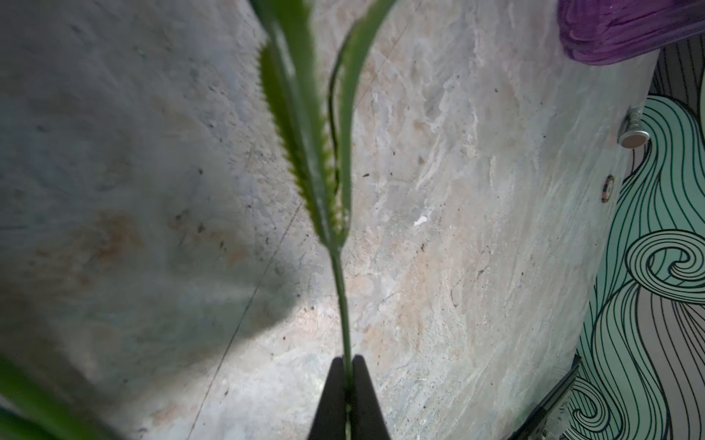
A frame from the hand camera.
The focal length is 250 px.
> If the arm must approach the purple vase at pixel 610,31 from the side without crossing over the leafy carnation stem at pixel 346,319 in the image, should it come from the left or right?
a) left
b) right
b)
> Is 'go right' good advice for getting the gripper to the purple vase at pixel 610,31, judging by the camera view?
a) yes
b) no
a)
